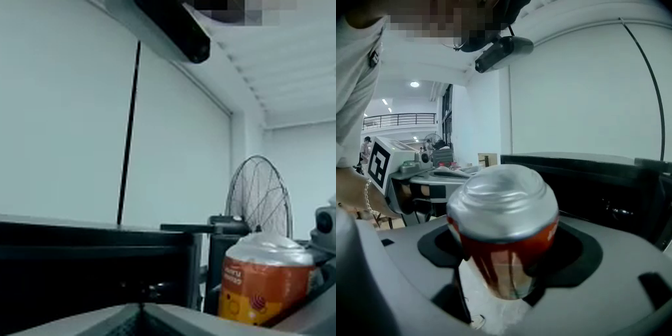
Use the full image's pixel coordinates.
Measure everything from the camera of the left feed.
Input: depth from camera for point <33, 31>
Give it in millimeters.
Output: Roughly 1037mm from the viewpoint.
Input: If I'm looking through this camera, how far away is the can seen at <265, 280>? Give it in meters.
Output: 0.123m from the camera.
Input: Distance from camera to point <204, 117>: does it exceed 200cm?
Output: Yep
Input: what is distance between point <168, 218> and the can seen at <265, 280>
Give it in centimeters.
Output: ~167.2cm
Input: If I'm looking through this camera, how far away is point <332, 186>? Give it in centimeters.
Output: 277.4cm from the camera.
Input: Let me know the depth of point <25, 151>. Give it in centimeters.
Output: 96.5cm or so.
